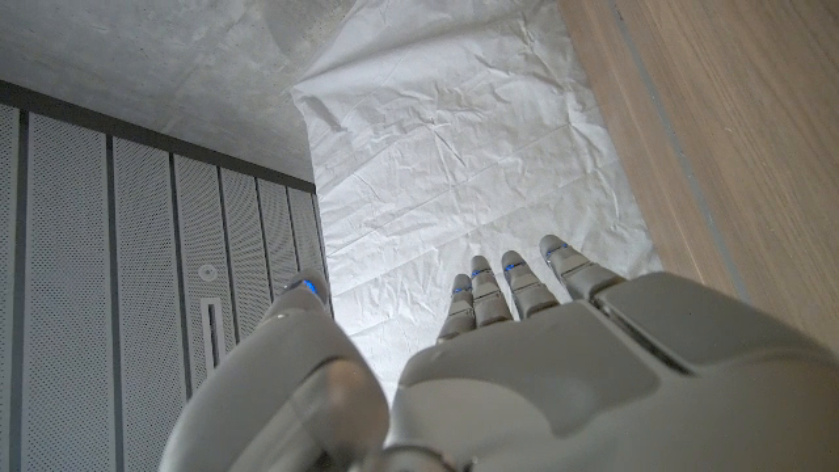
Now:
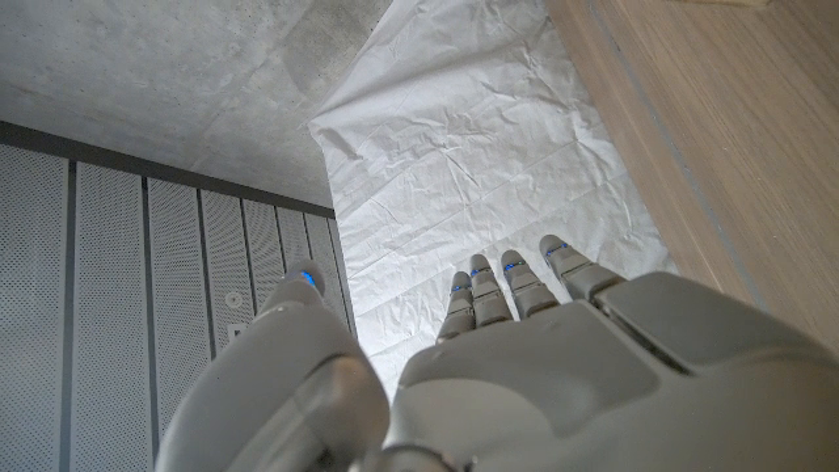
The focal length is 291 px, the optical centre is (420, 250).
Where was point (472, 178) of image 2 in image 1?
[460, 158]
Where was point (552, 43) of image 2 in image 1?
[551, 18]
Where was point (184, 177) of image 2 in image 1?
[154, 139]
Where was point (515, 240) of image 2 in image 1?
[500, 225]
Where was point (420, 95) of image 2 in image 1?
[410, 65]
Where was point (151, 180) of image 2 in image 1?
[117, 140]
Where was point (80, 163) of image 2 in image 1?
[33, 114]
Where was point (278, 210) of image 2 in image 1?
[259, 182]
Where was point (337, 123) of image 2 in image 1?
[321, 91]
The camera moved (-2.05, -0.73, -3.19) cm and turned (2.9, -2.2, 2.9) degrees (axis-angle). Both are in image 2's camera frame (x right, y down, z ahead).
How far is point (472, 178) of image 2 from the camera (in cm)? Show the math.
In image 1: (460, 158)
Lens distortion: small
With the camera's turn undone = (460, 158) rotated by (-2.9, 2.2, -2.9) degrees = (466, 171)
Parallax in y = 171 - 178 = -7 px, too small to triangulate
Depth by eye: about 79.5 cm
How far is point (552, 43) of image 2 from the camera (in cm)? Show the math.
In image 1: (551, 18)
Lens distortion: small, but non-square pixels can throw off triangulation
Depth by eye: about 71.5 cm
